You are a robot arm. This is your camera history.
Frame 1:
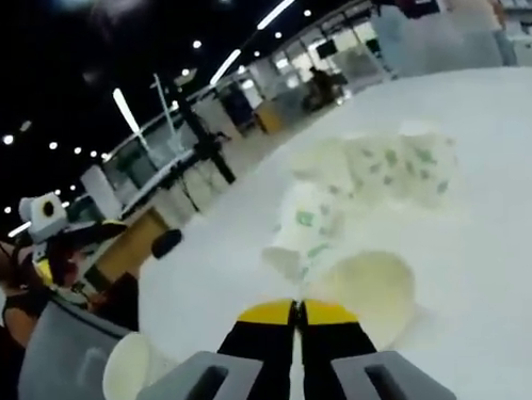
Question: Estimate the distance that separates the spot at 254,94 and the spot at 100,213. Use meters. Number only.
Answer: 5.23

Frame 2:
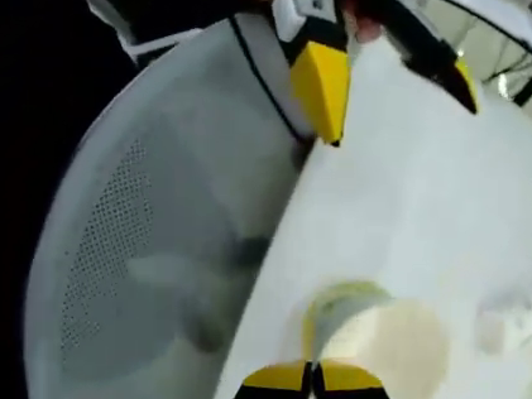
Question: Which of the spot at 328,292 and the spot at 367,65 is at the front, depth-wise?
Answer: spot at 328,292

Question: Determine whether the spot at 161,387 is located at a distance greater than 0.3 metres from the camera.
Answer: no

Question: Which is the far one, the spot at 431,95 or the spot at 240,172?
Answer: spot at 431,95

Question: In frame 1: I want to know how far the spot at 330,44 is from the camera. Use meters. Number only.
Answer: 3.59

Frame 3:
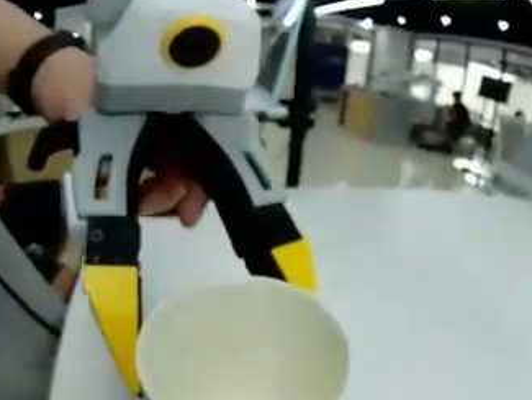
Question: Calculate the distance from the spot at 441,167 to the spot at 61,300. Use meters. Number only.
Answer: 4.70

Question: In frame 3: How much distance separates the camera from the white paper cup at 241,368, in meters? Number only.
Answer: 0.12

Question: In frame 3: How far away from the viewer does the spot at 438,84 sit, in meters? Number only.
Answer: 4.80

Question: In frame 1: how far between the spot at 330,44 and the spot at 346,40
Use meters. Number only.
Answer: 1.53

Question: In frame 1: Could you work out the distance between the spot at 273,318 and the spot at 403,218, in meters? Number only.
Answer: 0.19

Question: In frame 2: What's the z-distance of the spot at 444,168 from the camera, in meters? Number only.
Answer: 0.29

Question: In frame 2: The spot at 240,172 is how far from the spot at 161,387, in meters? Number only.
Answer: 0.21

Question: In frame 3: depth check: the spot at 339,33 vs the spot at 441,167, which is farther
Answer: spot at 339,33

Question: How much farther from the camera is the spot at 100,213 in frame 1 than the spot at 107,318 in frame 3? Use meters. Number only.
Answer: 4.78

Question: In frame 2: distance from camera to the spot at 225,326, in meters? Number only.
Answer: 0.25

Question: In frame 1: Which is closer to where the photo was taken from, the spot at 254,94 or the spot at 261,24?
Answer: spot at 261,24

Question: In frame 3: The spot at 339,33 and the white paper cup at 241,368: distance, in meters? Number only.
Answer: 6.00

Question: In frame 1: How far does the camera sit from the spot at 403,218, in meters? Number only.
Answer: 0.21

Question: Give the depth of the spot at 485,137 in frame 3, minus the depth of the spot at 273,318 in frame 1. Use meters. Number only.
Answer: 4.35

